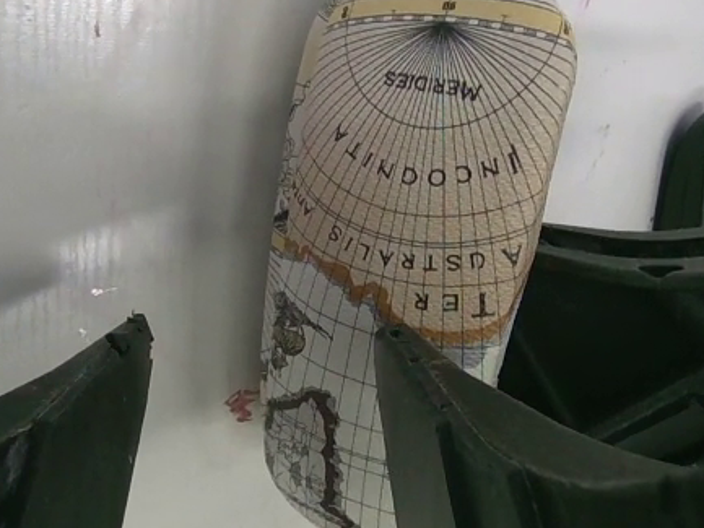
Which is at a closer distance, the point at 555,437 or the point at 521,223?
the point at 555,437

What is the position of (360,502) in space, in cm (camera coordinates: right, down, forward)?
(0.2, 6.2, 16.6)

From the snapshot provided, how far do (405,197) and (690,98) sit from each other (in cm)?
33.1

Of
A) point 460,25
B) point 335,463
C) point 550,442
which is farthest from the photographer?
point 335,463

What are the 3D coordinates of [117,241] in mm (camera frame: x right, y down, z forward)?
(-62, -6, 163)

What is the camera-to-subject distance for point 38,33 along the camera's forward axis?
132 mm

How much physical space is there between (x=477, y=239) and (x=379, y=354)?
3.3 cm

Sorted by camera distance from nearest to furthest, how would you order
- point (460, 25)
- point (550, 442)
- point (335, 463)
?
point (550, 442)
point (460, 25)
point (335, 463)

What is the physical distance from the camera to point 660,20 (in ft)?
1.108

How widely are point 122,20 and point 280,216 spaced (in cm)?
6.0

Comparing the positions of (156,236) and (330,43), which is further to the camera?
(156,236)

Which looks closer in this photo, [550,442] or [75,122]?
[550,442]

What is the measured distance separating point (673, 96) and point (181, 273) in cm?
32.3

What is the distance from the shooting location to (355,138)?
0.144 m

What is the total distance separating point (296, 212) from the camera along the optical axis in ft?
0.505

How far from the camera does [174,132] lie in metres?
0.164

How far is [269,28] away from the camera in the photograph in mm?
173

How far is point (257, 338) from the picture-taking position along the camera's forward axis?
8.35 inches

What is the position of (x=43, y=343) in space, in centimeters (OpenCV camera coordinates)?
(-8.0, 2.1, 15.8)

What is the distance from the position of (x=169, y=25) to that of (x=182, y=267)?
0.217 feet

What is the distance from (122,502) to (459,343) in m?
0.080

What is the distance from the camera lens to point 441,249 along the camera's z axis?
0.471ft

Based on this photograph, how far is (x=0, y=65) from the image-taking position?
0.424 ft
